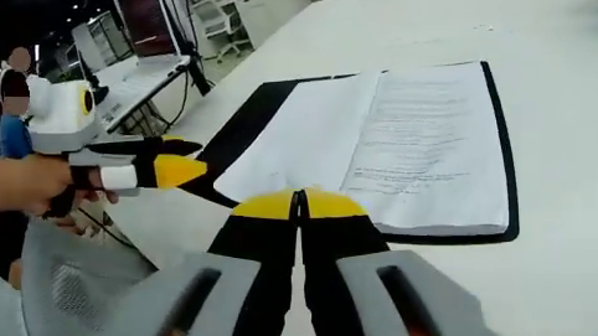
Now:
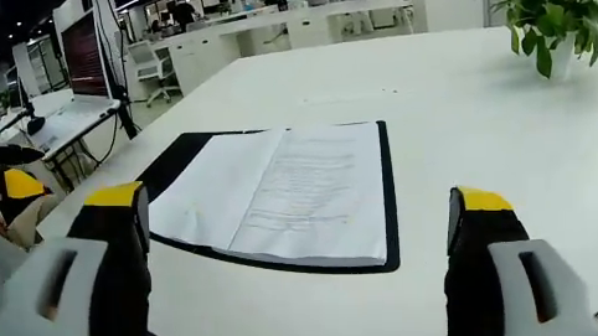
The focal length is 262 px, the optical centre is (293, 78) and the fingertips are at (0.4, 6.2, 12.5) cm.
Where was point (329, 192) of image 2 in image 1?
[442, 145]
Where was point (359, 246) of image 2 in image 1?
[482, 210]
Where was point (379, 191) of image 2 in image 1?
[496, 143]
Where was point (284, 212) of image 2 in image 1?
[393, 170]
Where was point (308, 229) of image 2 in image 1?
[423, 191]
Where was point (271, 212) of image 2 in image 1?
[377, 171]
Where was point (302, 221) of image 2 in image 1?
[414, 181]
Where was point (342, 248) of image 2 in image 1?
[466, 213]
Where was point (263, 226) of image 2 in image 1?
[369, 188]
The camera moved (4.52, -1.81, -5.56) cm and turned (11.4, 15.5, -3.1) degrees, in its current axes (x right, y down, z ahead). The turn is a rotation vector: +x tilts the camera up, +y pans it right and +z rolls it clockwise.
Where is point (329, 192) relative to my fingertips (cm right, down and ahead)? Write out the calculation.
Match in image 1: (442, 145)
Lens distortion: too large to triangulate
Depth by eye: about 33.4 cm
Right of the camera: about 4.9 cm
Down from the camera: about 15.7 cm
From the fingertips = (right, down, depth) - fingertips = (4.9, 15.7, 33.4) - (0.4, 6.2, 12.5) = (4.5, 9.5, 20.9) cm
Between the fingers? no
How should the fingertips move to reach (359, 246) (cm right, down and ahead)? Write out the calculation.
Match in image 1: (482, 210)
Lens distortion: too large to triangulate
Depth by eye: about 23.6 cm
Right of the camera: about 7.1 cm
Down from the camera: about 18.2 cm
From the fingertips = (right, down, depth) - fingertips = (7.1, 18.2, 23.6) - (0.4, 6.2, 12.5) = (6.7, 12.0, 11.1) cm
Between the fingers? no
